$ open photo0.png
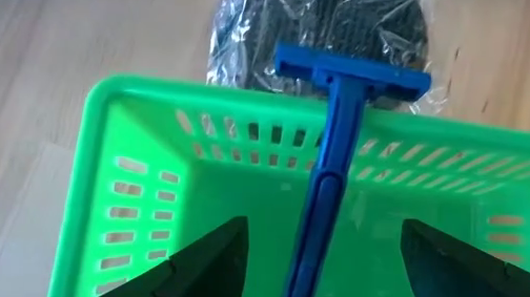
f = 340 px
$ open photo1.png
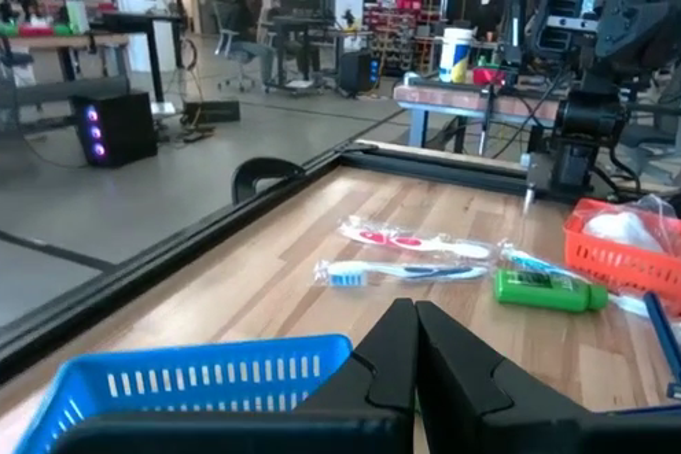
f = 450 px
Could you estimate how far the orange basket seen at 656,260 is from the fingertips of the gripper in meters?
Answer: 0.395
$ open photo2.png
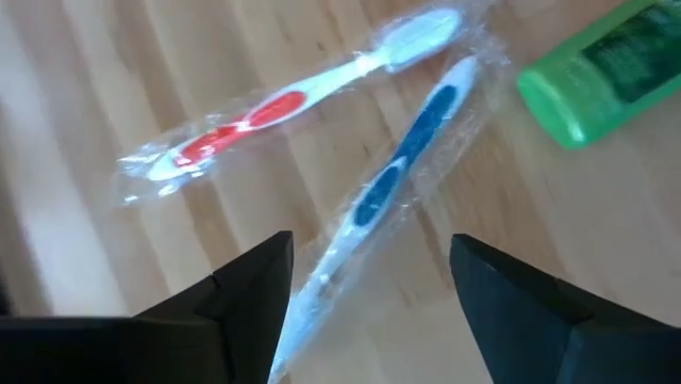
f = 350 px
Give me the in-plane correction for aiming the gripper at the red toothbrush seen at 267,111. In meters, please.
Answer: 0.044 left, 0.038 up
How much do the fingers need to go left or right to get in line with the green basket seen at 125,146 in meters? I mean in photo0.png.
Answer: 0.059 left
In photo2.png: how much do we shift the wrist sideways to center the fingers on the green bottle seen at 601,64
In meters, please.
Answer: 0.080 right
